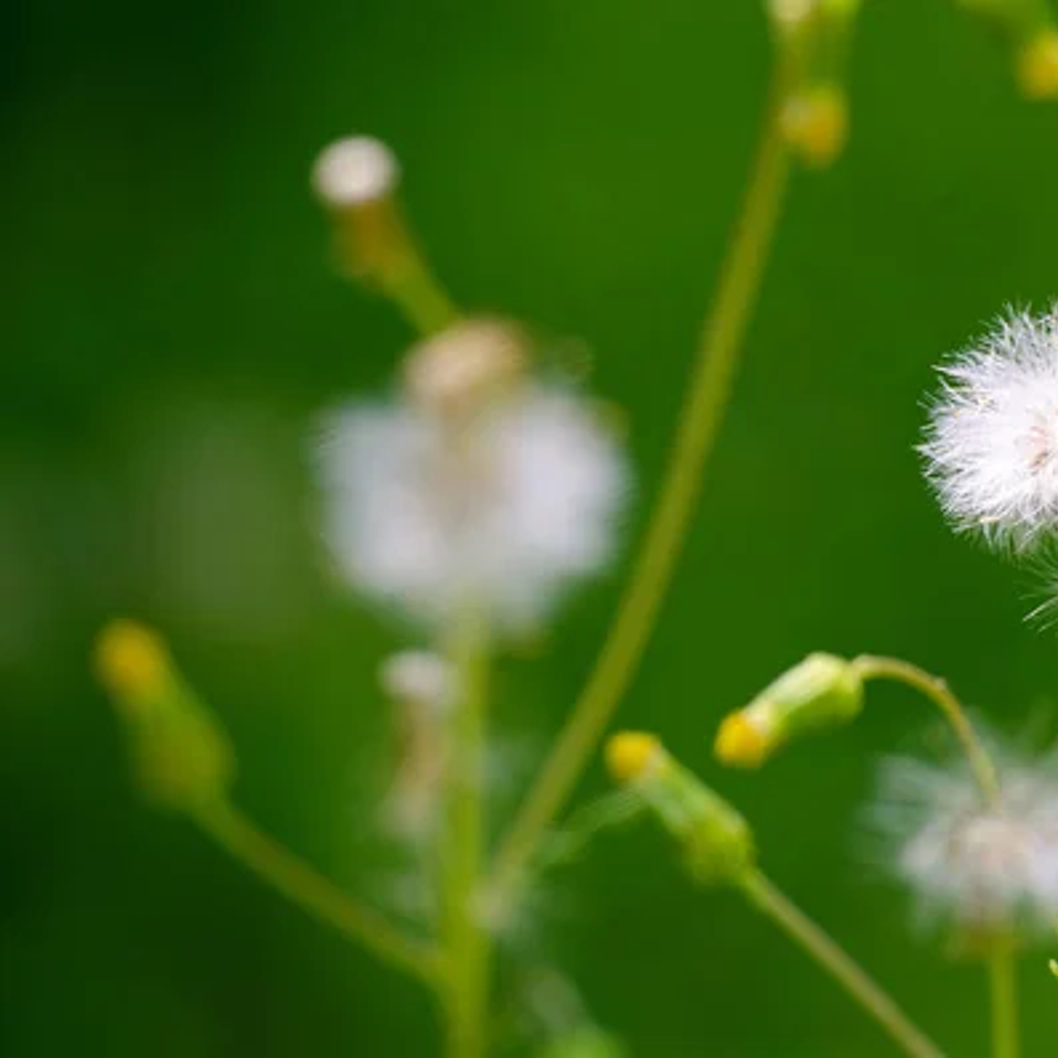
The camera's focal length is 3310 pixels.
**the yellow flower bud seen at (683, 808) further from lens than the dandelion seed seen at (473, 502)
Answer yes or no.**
No.

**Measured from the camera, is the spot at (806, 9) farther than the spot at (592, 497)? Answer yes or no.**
No.

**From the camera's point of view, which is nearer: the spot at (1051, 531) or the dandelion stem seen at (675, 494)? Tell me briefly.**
Going with the spot at (1051, 531).

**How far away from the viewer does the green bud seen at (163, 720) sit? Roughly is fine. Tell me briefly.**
Roughly 20 cm from the viewpoint.

